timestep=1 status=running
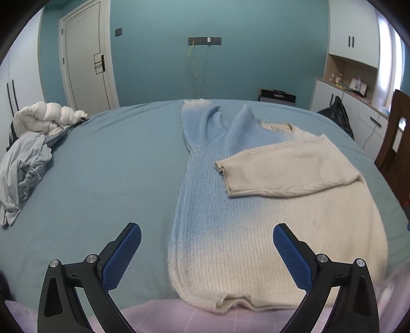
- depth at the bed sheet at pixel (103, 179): 13.9 inches
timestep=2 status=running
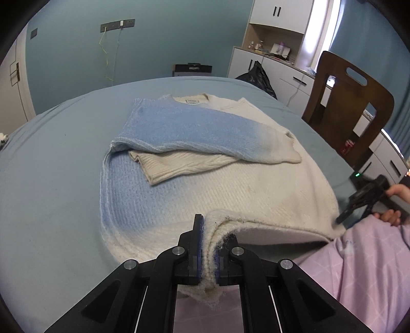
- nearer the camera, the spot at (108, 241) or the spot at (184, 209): the spot at (108, 241)
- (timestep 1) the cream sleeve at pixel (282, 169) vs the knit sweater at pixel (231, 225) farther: the cream sleeve
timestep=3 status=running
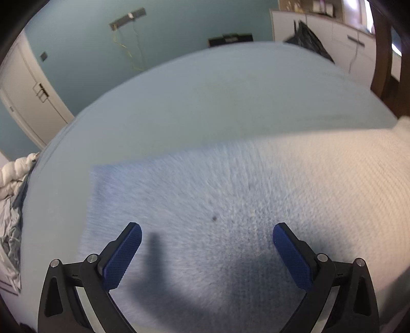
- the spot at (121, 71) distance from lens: 40.6 inches
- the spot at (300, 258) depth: 2.6 inches
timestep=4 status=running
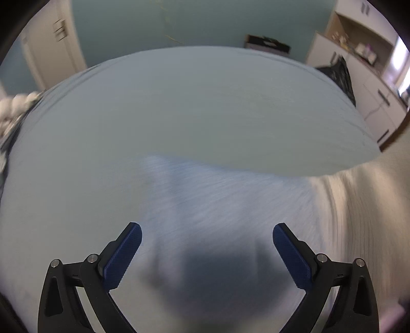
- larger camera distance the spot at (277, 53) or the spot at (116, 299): the spot at (277, 53)
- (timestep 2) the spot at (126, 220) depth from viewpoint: 8.6 inches
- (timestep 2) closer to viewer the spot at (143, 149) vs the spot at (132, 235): the spot at (132, 235)
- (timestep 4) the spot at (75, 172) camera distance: 7.4 inches
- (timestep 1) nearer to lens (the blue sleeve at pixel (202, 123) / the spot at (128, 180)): the spot at (128, 180)
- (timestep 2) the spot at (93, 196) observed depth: 9.5 inches
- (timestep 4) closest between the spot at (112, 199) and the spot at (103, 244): the spot at (103, 244)
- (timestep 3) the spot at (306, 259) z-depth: 2.5 inches
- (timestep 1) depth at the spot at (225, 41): 44.4 inches
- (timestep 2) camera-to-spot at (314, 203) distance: 10.1 inches
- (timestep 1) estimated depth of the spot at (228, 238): 9.7 inches
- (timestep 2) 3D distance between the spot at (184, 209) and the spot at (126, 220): 3.8 inches
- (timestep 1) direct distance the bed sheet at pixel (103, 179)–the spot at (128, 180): 3.2 inches
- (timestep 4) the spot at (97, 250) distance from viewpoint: 5.4 inches
